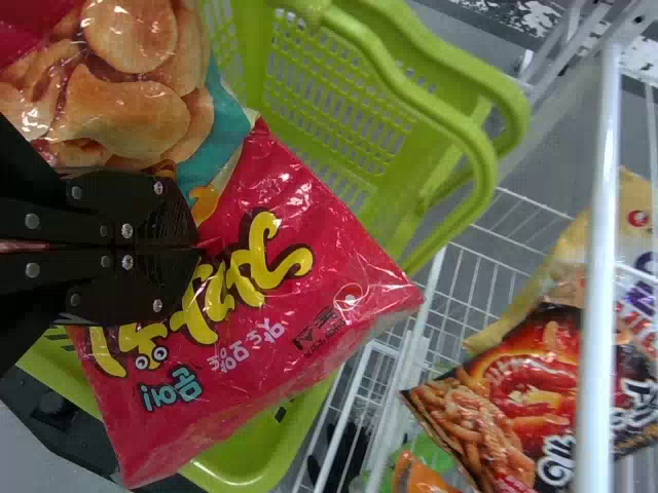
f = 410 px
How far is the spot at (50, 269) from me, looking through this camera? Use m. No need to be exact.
Roughly 0.10 metres.
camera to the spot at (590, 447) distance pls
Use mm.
Roughly 151 millimetres.
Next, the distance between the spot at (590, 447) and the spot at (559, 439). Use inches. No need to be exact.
Roughly 9 inches.
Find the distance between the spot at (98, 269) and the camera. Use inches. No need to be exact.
Roughly 4 inches.
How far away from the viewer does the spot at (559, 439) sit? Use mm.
Roughly 339 millimetres.
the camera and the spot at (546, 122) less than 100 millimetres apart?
No.
